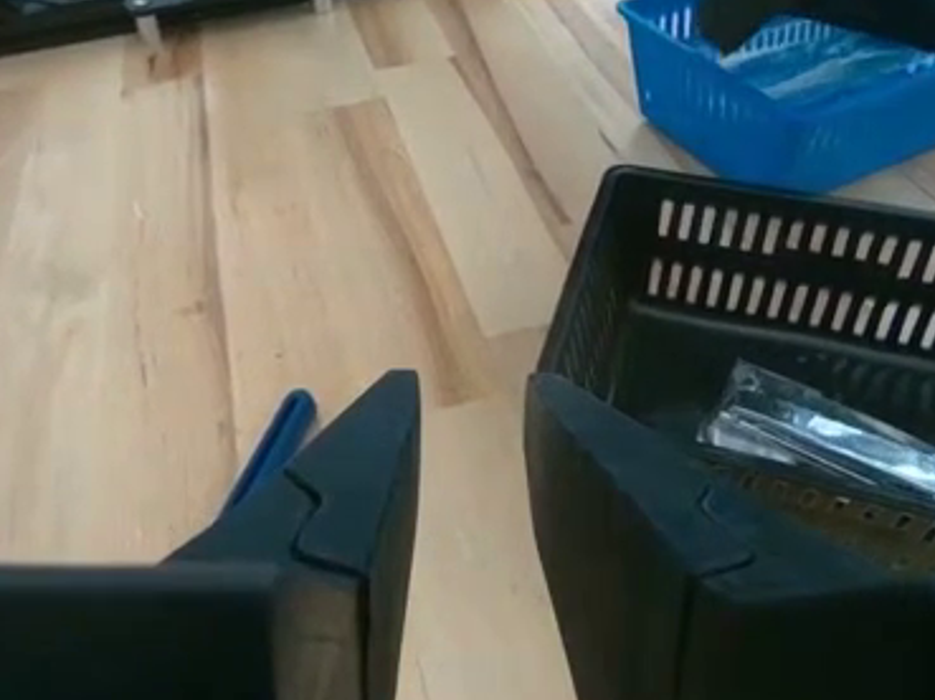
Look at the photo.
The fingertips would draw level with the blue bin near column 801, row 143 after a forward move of 217 millimeters.
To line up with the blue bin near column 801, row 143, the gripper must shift right.
